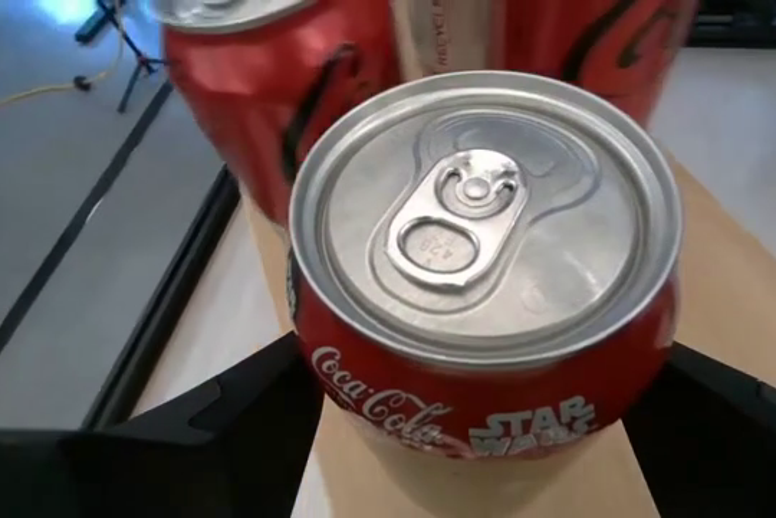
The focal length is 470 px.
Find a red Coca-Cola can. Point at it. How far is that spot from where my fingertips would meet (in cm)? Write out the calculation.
Where the fingertips would meet: pixel (446, 344), depth ≈ 11.0 cm
Red Coca-Cola can: pixel (487, 200), depth ≈ 6.4 cm
Ahead = object depth - fingertip depth = 6.4 - 11.0 = -4.6 cm
Right of the fingertips ≈ 0.1 cm
Down from the fingertips ≈ -2.8 cm
Total distance = √(ahead² + right² + down²) = √((-4.6)² + 0.1² + (-2.8)²) = 5.4 cm
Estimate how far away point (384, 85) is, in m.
0.124
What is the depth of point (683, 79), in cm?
43.2
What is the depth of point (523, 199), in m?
0.064
